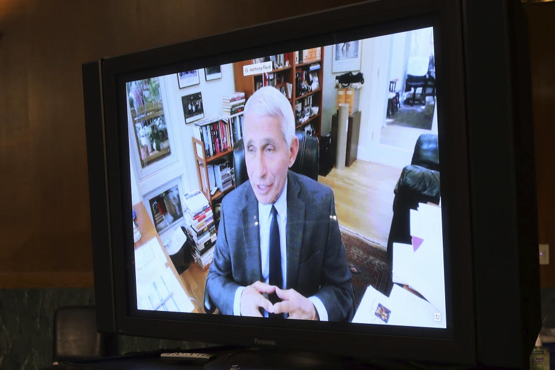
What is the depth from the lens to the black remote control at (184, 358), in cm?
180.5
